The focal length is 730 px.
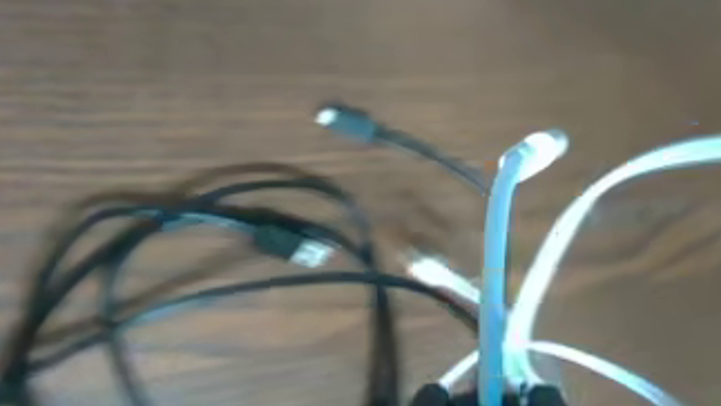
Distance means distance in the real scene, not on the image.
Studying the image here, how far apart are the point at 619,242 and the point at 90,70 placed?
29.2cm

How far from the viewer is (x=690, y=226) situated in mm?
440

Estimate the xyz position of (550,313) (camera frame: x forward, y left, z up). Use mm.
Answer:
(393, -105, -61)

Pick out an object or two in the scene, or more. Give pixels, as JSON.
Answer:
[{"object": "white cable", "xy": [496, 248]}]

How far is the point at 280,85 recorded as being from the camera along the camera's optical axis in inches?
13.94

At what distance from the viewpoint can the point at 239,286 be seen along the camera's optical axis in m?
0.336

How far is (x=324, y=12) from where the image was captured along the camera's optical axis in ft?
1.208

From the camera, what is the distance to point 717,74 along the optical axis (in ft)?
1.536

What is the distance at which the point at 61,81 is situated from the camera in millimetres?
321

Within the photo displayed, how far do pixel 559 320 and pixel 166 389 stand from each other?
202mm

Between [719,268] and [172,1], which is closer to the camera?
[172,1]

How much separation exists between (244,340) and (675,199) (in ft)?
0.909

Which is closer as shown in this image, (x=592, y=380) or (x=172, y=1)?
(x=172, y=1)

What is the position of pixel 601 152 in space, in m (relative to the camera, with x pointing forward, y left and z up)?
(0.420, -0.145, 0.030)

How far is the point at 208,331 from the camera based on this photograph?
0.329m

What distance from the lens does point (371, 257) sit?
360 millimetres

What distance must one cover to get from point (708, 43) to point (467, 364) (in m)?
0.287

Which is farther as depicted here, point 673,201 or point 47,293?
point 673,201
